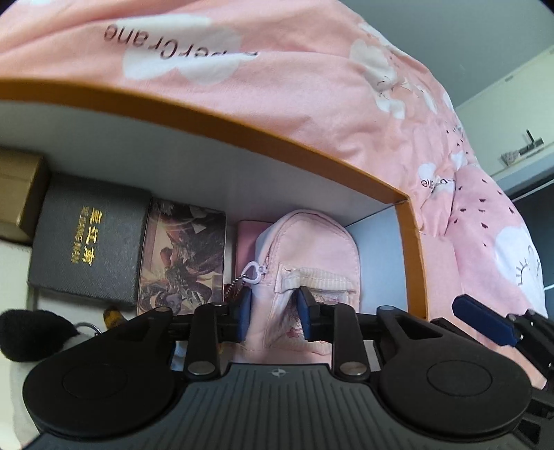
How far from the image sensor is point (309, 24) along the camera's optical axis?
0.255m

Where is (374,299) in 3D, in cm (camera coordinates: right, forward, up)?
(7.0, 17.4, -5.0)

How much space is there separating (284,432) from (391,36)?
206.1 centimetres

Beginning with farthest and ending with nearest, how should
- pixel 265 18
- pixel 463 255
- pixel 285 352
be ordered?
1. pixel 463 255
2. pixel 265 18
3. pixel 285 352

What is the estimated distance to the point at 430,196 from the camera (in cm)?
42.6

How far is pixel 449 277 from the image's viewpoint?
0.712 ft

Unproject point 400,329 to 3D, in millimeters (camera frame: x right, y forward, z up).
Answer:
(42, 78, -34)

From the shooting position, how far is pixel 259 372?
0.060m

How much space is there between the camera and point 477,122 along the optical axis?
5.123 ft

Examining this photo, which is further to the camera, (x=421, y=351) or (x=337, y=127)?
(x=337, y=127)

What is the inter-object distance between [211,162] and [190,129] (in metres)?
0.026

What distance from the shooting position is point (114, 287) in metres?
0.122

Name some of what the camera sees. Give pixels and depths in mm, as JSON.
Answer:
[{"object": "pink mini backpack", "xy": [308, 256], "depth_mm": 170}]

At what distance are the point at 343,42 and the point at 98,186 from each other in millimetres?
374

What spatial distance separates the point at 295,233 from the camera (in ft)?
0.548

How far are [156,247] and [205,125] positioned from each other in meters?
0.087

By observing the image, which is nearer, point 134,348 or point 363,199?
point 134,348

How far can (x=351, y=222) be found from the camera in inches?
7.90
